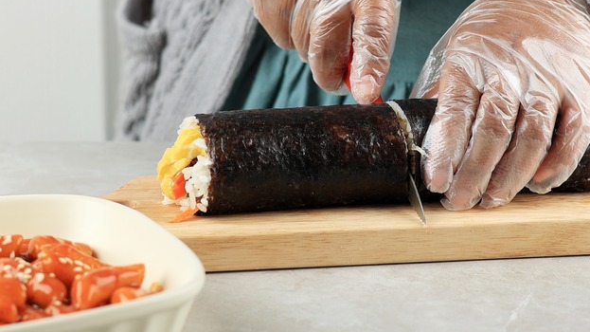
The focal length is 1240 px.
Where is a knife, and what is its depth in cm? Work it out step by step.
Pixel: (412, 184)
Edges: (349, 46), (425, 224)
Size in pixels = sqrt((425 - 349)^2 + (224 - 46)^2) = 194 px
Actual size ≈ 9.1 cm
Distance from the camera = focal length * actual size / size in pixels = 1240 * 9.1 / 194 = 58.2 cm
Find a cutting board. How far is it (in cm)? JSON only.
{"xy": [446, 232], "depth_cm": 55.8}
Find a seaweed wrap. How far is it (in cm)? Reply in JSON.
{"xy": [316, 159], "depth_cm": 57.9}
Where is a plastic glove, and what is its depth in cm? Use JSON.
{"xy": [511, 92], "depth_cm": 58.3}
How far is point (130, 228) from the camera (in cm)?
49.5
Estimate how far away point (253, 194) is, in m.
0.57
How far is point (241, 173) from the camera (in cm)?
57.0
